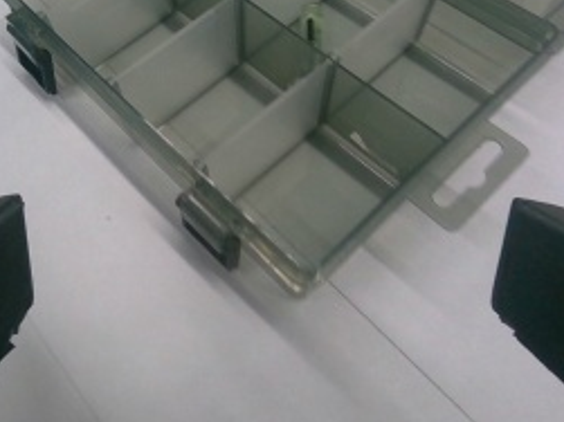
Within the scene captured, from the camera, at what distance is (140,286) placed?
18.0 centimetres

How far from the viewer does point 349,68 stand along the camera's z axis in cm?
18.9

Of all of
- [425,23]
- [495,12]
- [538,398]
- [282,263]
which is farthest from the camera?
[425,23]

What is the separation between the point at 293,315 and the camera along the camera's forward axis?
17.8 centimetres

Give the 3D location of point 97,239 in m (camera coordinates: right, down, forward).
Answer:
(-0.073, 0.011, 0.186)

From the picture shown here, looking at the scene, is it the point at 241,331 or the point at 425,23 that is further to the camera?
the point at 425,23

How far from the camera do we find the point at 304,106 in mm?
183

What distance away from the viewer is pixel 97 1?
194mm

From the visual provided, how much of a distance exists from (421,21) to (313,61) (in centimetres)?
6.5

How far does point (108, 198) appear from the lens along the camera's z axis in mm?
194

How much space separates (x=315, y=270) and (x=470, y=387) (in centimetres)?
7.3

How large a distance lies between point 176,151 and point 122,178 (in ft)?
0.175

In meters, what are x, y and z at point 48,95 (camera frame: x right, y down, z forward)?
(-0.109, -0.054, 0.213)

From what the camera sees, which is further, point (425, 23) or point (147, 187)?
point (425, 23)

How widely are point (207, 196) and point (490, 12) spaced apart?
131 mm

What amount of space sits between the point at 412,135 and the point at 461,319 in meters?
0.067

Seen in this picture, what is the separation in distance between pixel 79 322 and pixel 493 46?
21.2 centimetres

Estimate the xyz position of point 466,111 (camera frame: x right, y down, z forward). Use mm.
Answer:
(76, -42, 216)

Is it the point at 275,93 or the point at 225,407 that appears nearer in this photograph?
the point at 225,407

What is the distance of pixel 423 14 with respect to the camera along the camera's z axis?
21.1 cm

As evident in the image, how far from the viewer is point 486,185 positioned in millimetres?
162

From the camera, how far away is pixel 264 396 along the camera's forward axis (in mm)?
167

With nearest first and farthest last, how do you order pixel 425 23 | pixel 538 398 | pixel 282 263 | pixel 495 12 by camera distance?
1. pixel 282 263
2. pixel 538 398
3. pixel 495 12
4. pixel 425 23
